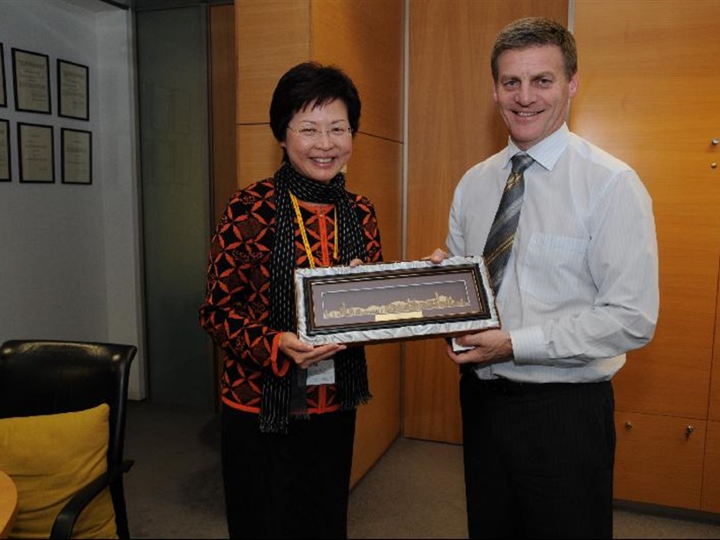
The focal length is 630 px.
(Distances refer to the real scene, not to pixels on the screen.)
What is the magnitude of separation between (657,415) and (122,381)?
2306 mm

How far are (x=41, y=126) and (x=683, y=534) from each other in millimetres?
3183

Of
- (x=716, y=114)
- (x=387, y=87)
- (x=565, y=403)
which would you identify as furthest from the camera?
(x=387, y=87)

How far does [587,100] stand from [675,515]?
196 centimetres

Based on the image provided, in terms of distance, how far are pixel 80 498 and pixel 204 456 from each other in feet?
5.67

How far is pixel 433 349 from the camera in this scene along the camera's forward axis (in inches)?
144

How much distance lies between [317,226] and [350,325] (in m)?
0.33

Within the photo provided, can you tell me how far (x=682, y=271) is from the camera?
108 inches

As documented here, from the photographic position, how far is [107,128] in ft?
9.49

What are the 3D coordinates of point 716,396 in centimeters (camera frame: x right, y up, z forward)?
(157, -56, 276)

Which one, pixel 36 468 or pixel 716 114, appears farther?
pixel 716 114

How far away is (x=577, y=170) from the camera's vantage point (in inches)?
61.6

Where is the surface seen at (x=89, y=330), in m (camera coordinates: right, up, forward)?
(-1.23, -0.27, 2.87)

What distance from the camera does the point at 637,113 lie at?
2740 mm

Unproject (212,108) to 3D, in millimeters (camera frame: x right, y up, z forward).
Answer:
(-785, 856, 3348)

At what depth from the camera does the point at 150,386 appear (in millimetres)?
3578

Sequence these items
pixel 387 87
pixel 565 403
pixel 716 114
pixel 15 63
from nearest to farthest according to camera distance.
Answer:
pixel 565 403, pixel 15 63, pixel 716 114, pixel 387 87

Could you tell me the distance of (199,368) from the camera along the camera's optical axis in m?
3.61

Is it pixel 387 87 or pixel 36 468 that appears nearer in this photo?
pixel 36 468

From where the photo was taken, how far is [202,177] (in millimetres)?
3415

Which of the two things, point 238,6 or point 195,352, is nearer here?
point 238,6

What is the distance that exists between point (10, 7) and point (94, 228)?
967mm

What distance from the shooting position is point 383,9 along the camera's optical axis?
126 inches
